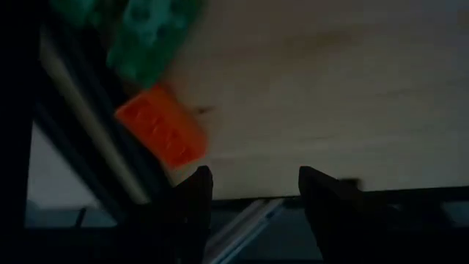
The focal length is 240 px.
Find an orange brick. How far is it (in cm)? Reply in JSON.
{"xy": [162, 132], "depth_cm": 17.7}
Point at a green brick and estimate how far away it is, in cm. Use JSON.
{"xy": [147, 37], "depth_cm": 13.8}
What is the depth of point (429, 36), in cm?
14.1
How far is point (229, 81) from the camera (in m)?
0.171
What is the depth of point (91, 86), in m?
0.164
